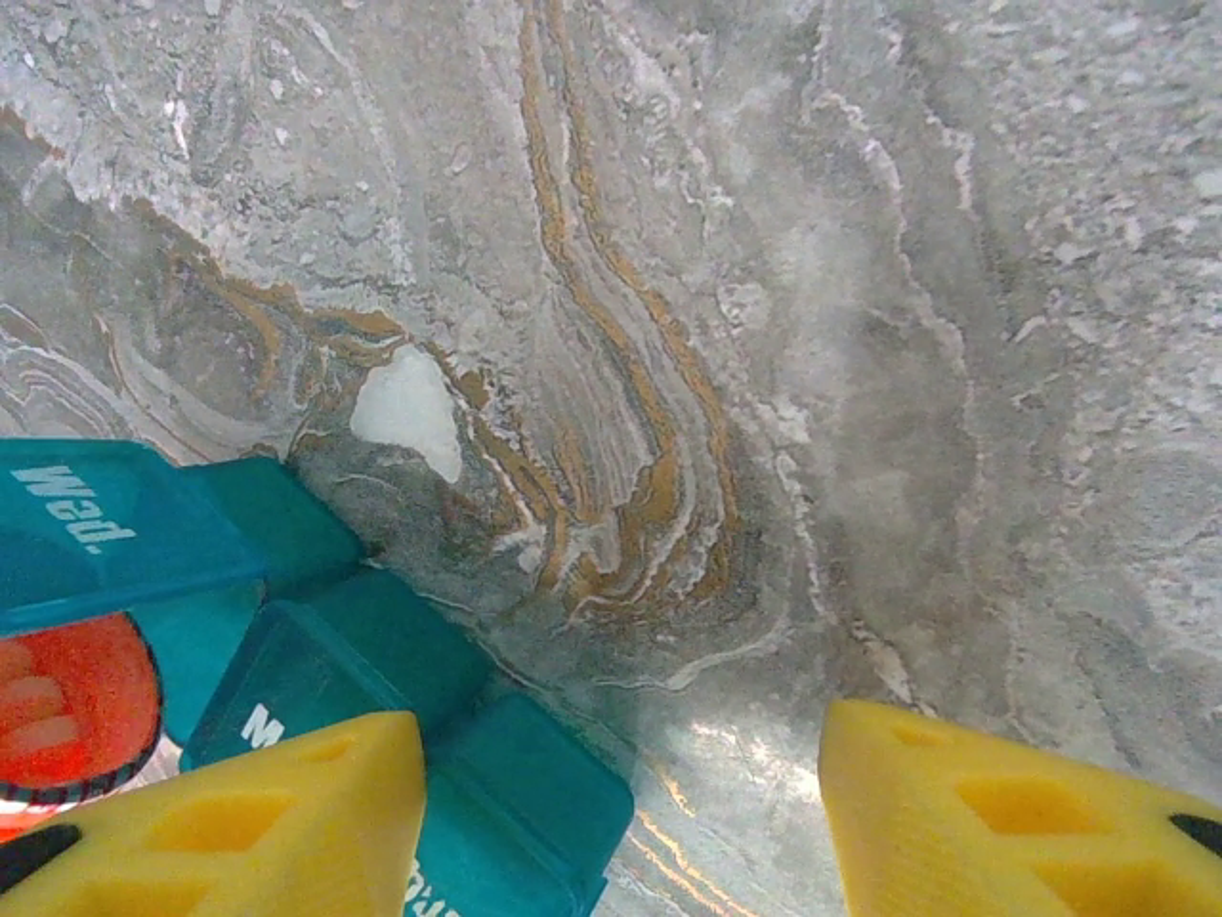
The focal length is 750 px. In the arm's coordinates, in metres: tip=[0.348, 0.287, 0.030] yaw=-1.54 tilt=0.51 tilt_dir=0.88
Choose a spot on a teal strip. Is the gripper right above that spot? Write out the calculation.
Teal strip: at (382, 669)
Going straight down, the gripper lands at: (659, 697)
Gap right in the image: about -0.032 m
Gap up in the image: about 0.007 m
Image right, in the arm's axes = (cos(yaw), sin(yaw)) = (cos(-1.54), sin(-1.54)) = (0.031, -1.000)
Image up, in the arm's axes = (-sin(yaw), cos(yaw)) = (1.000, 0.031)
Move = gap right * image right + gap up * image up = -0.032 * (0.031, -1.000) + 0.007 * (1.000, 0.031) = (0.006, 0.032) m
Target = tip + move = (0.348, 0.287) + (0.006, 0.032) = (0.354, 0.319) m
Length of the move = sqrt(0.006^2 + 0.032^2) = 0.033 m
Lined up (within 0.02 m)? 0.033 >= 0.02, so no
